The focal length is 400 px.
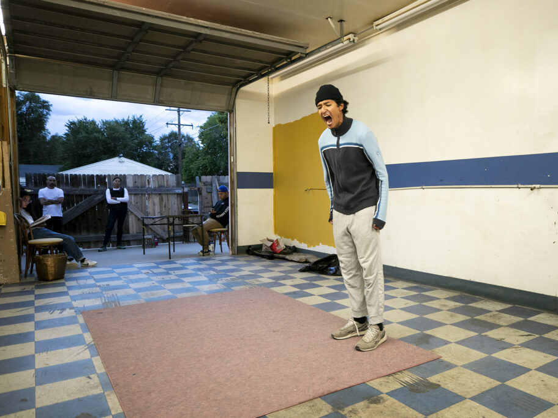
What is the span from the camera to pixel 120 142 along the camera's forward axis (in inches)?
1642

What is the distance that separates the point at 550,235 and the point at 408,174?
1.88 meters

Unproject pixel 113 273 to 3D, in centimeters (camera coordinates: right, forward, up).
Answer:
(-253, 606, -98)

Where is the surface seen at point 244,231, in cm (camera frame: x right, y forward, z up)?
(-70, 802, -46)

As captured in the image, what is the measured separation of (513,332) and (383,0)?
408 cm

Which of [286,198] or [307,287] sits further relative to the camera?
[286,198]

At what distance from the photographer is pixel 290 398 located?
227cm

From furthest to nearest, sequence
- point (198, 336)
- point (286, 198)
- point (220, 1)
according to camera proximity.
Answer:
1. point (286, 198)
2. point (220, 1)
3. point (198, 336)

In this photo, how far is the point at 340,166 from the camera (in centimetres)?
303

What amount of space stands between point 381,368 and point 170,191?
917cm

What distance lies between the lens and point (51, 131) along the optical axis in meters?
35.6

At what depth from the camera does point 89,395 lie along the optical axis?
2343 mm

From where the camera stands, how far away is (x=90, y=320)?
3.72m

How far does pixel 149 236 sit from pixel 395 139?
6.94 metres

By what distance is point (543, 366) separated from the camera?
2653 mm

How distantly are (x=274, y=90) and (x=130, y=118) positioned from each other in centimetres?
4001

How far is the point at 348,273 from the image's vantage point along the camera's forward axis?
3133mm

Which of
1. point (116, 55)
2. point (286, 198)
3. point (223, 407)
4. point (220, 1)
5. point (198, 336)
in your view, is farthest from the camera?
point (286, 198)

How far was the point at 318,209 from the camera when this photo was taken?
7.06 m

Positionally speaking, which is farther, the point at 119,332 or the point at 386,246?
the point at 386,246

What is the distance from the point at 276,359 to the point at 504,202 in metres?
3.01

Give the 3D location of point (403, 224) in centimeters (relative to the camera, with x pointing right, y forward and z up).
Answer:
(171, 544, -21)

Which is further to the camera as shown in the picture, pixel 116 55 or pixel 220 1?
pixel 116 55
